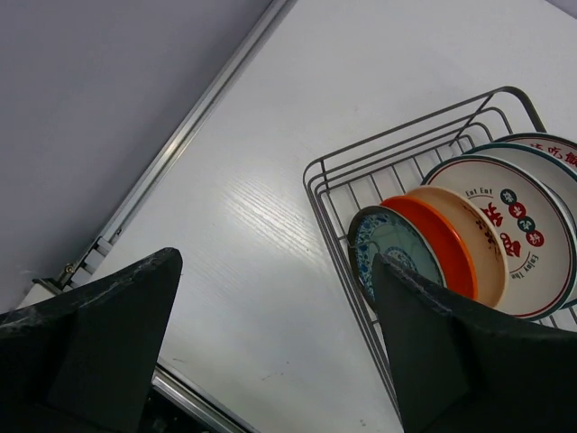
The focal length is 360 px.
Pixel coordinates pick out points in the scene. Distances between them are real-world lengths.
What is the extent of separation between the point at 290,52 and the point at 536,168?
335 mm

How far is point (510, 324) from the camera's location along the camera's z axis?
0.07 meters

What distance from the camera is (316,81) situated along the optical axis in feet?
1.57

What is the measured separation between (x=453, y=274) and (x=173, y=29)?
370mm

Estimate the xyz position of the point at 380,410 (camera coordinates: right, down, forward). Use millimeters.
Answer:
(112, 239, 418)

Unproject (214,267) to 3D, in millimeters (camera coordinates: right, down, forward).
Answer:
(-94, 69, 450)

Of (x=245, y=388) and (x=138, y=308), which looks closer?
(x=138, y=308)

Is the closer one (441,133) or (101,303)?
(101,303)

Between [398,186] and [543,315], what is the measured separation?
21.2cm

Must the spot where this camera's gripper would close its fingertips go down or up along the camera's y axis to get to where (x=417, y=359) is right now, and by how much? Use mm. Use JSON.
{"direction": "down", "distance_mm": 23}

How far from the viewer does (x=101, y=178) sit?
1.339 feet

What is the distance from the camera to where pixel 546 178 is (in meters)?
0.32

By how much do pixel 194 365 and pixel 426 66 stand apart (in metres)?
0.50

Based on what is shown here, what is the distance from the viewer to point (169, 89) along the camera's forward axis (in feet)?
1.39

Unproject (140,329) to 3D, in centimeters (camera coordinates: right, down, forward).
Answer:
(-4.7, 3.7, 11.0)

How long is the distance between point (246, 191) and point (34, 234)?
240 mm

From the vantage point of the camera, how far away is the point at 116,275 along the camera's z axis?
0.358 feet

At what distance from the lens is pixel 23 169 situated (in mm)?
308

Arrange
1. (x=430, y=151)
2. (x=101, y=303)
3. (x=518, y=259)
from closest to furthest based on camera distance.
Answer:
(x=101, y=303) → (x=518, y=259) → (x=430, y=151)

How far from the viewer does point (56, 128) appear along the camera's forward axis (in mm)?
313

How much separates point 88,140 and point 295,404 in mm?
380

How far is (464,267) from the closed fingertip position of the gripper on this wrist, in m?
0.22

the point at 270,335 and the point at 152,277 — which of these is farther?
the point at 270,335

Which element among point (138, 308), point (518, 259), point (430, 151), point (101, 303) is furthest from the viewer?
point (430, 151)

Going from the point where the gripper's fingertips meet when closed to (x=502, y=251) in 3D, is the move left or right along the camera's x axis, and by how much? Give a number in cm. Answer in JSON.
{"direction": "right", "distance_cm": 19.3}

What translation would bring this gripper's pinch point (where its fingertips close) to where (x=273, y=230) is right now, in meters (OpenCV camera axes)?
(-0.011, 0.005, 0.303)

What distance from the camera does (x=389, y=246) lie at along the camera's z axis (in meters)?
0.37
